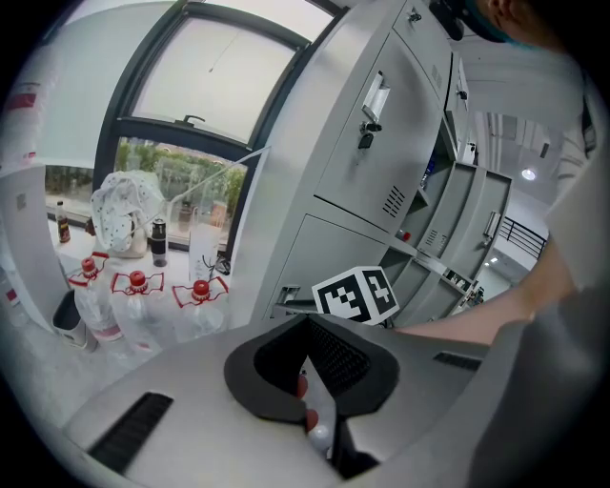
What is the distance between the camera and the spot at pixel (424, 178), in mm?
479 millimeters
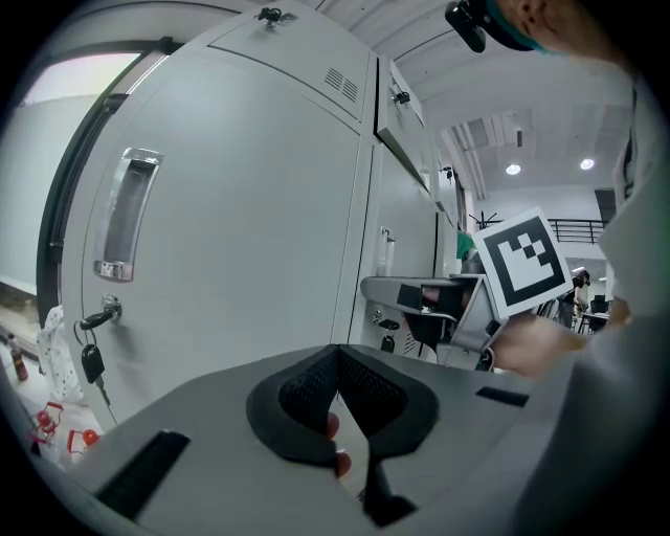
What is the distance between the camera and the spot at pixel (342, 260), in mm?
197 millimeters
